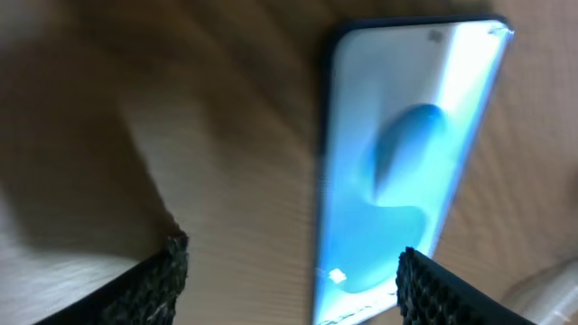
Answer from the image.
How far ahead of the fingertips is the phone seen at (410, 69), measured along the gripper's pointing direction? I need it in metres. 0.027 metres.
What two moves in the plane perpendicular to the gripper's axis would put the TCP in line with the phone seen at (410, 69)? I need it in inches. Right 1.5 inches, up 2.3 inches.
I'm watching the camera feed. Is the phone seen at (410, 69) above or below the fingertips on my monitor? Above.
